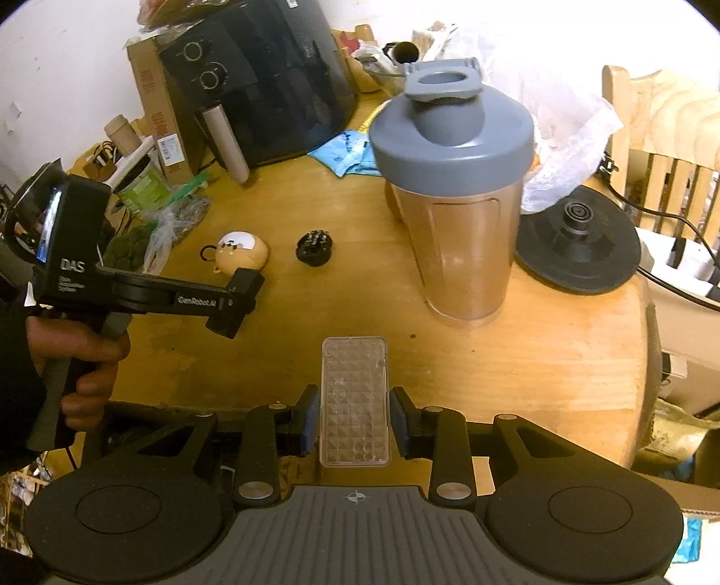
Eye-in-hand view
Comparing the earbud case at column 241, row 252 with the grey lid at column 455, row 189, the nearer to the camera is the grey lid.
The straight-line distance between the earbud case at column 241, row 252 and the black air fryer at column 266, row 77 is 27 centimeters.
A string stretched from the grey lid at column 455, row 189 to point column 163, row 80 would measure 57 centimeters.
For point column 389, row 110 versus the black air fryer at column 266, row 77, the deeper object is the black air fryer at column 266, row 77.
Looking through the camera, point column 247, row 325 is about 35 centimeters away.
